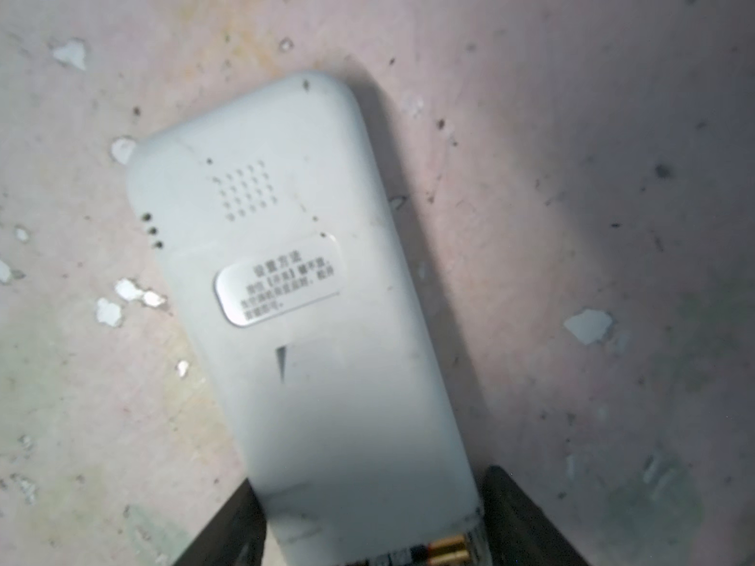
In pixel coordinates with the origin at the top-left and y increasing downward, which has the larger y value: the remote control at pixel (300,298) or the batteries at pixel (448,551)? the batteries
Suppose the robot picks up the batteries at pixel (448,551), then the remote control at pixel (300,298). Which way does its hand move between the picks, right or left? left
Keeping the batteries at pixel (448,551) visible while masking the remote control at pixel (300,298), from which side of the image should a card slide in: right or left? left
